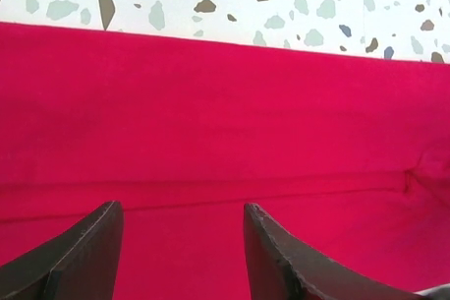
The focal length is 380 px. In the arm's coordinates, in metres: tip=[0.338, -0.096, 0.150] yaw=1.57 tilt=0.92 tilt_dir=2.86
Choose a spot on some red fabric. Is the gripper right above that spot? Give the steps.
Red fabric: pixel (31, 125)
Going straight down, the gripper lands at: (122, 184)
Offset right in the picture ≈ -0.061 m
Offset up in the picture ≈ 0.041 m
Picture right, in the arm's axes = (cos(yaw), sin(yaw)) = (cos(1.57), sin(1.57)) = (0.001, 1.000)
Picture up, in the arm's axes = (-sin(yaw), cos(yaw)) = (-1.000, 0.001)
Move = offset right × picture right + offset up × picture up = -0.061 × (0.001, 1.000) + 0.041 × (-1.000, 0.001) = (-0.041, -0.061) m
New position = tip + move = (0.338, -0.096) + (-0.041, -0.061) = (0.297, -0.157) m
Length of the move = √((-0.041)² + (-0.061)²) = 0.073 m
Lined up (within 0.02 m)? 0.073 ≥ 0.02, so no
